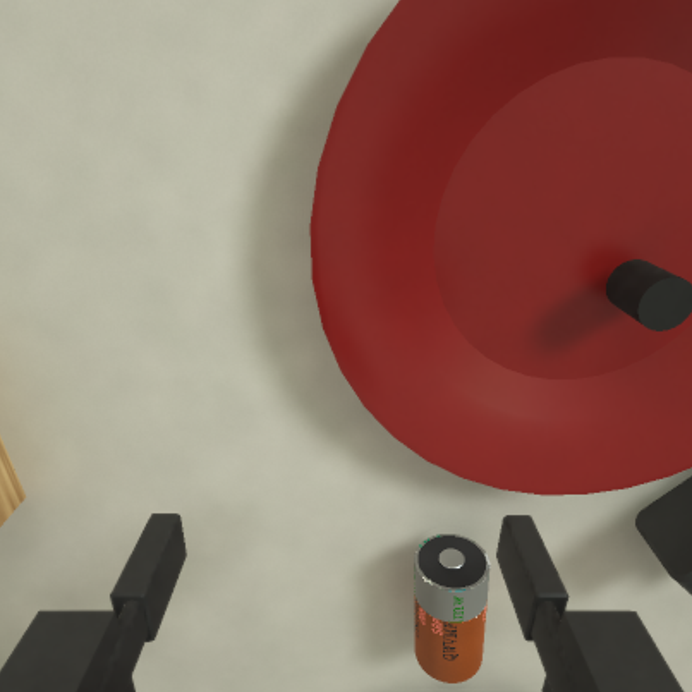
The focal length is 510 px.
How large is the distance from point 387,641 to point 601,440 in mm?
159

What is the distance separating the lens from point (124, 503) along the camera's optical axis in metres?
0.23

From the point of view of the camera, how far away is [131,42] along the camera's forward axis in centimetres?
16.0

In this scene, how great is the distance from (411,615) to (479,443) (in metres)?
0.12

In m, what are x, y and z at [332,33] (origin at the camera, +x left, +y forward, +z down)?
(0.004, 0.158, -0.093)

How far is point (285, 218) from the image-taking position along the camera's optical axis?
0.590 ft

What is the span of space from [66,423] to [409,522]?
0.15 m

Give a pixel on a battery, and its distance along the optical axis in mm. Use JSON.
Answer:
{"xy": [450, 607], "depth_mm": 209}

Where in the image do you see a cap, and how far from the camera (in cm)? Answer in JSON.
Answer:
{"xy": [651, 294], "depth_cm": 16.0}

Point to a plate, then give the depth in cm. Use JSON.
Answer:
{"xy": [582, 163], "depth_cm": 16.8}

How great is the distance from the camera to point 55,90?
0.17 metres

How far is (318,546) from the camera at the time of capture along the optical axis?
23.9 cm

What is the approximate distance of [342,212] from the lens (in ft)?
0.52

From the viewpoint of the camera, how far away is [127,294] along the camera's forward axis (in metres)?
0.19

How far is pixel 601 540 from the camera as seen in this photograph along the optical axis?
23.7 cm

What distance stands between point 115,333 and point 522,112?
0.16 m

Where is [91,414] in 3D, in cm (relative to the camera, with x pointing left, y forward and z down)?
(10.4, 21.1, 2.8)
